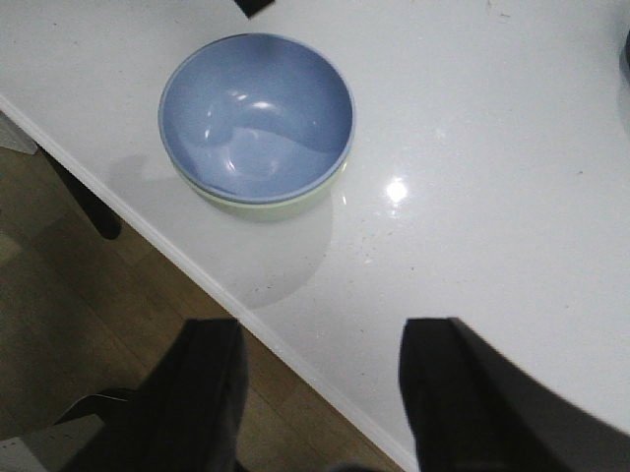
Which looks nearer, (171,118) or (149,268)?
(171,118)

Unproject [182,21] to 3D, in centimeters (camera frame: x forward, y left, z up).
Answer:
(48.5, 12.8, 20.2)

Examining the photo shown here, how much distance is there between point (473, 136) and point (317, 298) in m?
0.202

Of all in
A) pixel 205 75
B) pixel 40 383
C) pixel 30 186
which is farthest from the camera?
pixel 30 186

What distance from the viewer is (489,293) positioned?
35.2 cm

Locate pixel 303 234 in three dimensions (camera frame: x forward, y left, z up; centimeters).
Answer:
(37.4, 0.6, -0.8)

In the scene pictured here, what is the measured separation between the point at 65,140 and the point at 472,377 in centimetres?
41.2

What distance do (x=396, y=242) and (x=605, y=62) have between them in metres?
0.290

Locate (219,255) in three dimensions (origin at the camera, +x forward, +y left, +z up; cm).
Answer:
(36.4, 7.0, -2.3)

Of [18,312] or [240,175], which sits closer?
[240,175]

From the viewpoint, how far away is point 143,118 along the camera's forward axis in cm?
42.6

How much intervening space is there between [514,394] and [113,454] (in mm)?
64

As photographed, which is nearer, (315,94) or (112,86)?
(315,94)

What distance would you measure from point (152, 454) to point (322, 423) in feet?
3.316

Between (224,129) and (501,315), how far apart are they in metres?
0.252

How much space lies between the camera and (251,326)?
33.7 centimetres

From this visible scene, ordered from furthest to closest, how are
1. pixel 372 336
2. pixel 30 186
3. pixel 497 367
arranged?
pixel 30 186 → pixel 372 336 → pixel 497 367

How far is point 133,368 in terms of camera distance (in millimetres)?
1050

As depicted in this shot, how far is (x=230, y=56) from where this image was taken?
0.360 meters

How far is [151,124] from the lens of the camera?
0.423 meters

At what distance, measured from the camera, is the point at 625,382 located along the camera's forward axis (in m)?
0.324

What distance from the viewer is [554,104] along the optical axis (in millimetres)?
439

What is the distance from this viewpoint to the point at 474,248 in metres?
0.370
